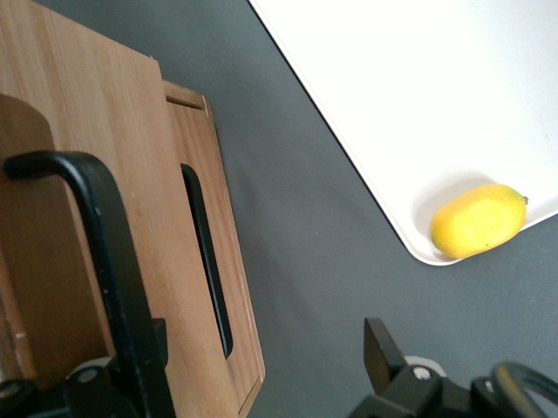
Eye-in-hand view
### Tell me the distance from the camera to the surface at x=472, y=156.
31.5 cm.

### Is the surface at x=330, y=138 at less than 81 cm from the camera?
Yep.

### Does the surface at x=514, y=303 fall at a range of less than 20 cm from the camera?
Nope.

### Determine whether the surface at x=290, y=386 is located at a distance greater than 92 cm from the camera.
Nope.

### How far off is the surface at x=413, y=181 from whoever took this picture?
33.1 cm.

